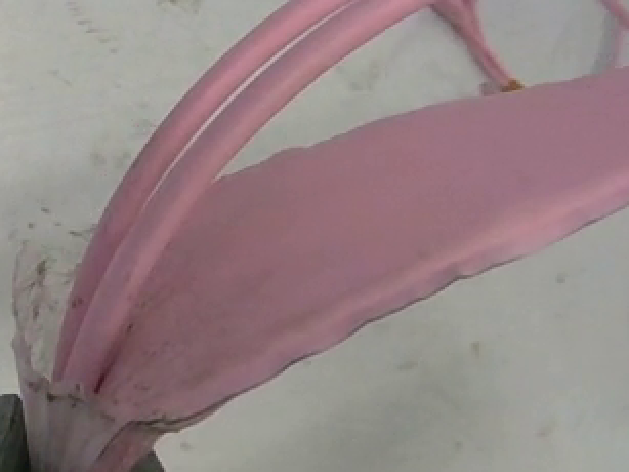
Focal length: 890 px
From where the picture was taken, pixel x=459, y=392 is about 48.0 centimetres away.
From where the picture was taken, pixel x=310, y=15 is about 14.1 centimetres away.
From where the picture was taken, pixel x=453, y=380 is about 47.8 centimetres away.
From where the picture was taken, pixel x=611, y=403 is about 53.0 centimetres away.
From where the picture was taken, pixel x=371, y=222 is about 12.2 centimetres away.
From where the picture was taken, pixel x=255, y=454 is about 42.3 centimetres away.
